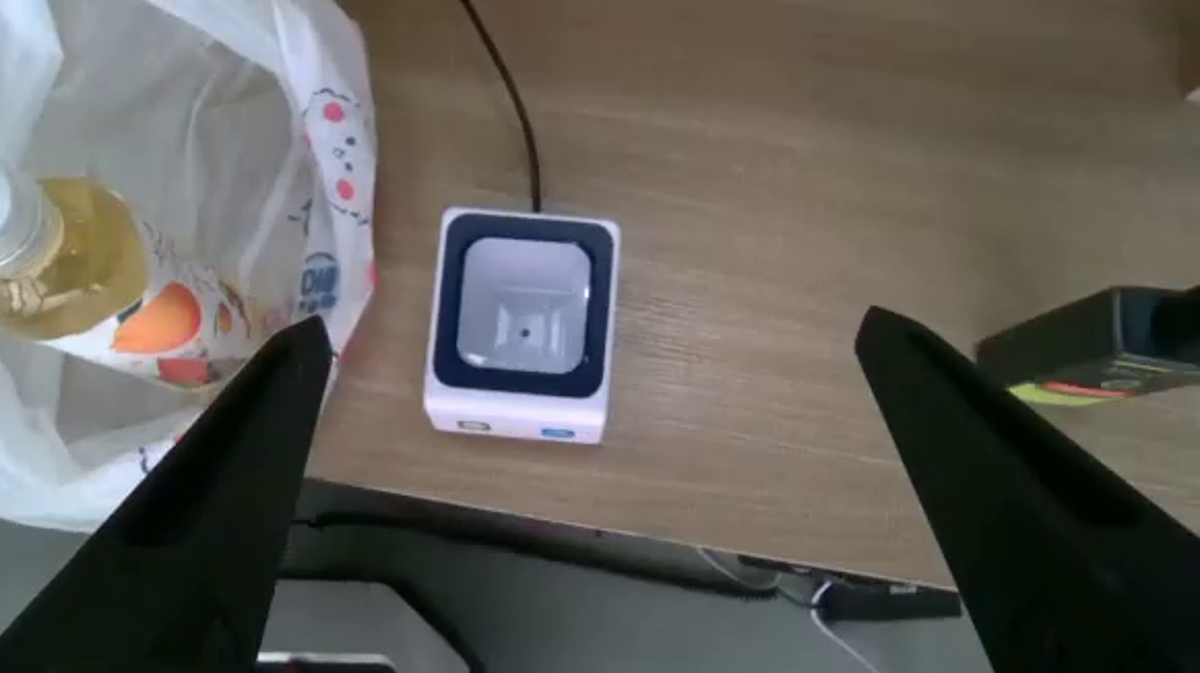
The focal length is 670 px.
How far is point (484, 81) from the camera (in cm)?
45.4
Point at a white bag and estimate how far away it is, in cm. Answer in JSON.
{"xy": [188, 100], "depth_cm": 42.9}
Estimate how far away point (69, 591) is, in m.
0.070
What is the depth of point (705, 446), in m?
0.401
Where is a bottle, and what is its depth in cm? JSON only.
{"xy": [81, 281], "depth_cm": 26.7}
